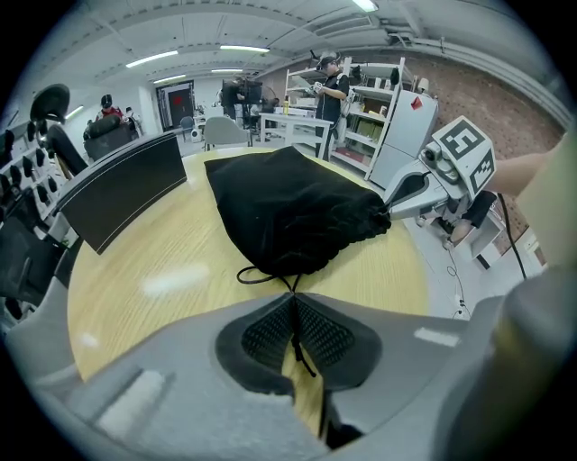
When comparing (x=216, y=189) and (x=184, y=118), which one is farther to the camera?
(x=184, y=118)

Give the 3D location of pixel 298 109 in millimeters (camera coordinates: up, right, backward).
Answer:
(1356, 94, -1287)

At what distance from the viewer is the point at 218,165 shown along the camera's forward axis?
0.839 feet

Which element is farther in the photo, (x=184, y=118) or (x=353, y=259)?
(x=184, y=118)

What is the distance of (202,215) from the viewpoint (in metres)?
0.166

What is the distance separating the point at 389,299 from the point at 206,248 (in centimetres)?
20.1

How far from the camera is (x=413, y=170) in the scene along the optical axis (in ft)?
0.535

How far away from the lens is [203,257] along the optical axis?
12.6 centimetres

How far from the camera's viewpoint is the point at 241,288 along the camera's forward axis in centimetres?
11.0

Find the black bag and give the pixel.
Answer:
(288,212)

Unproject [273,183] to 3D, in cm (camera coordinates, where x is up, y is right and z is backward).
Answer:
(7.2, -2.8, -22.1)

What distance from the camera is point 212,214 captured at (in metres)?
0.169

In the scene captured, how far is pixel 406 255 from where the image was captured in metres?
0.152

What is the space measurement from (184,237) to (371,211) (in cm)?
25.5

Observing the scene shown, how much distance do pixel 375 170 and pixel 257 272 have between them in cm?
252.6

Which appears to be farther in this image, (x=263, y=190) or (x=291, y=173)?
(x=291, y=173)

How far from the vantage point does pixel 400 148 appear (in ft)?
4.802

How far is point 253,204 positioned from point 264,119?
1.894 m
